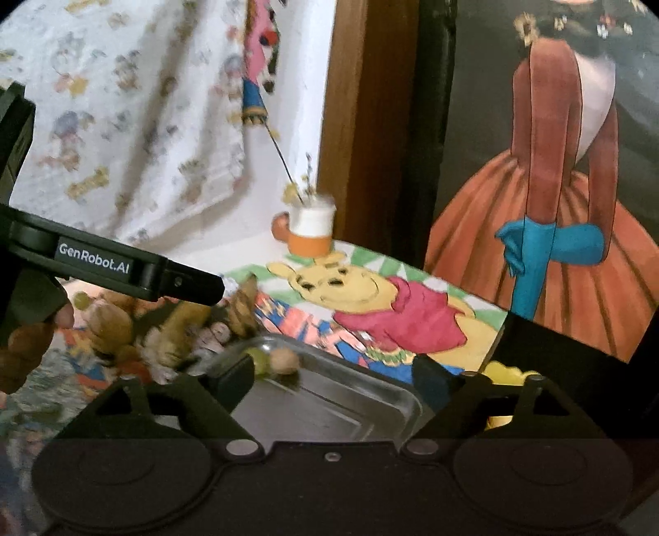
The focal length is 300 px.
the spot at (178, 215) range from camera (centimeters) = 45.3
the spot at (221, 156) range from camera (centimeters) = 47.1
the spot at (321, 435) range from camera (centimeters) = 22.0
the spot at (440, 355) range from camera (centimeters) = 32.3
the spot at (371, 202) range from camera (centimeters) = 65.2
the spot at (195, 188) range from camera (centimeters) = 45.6
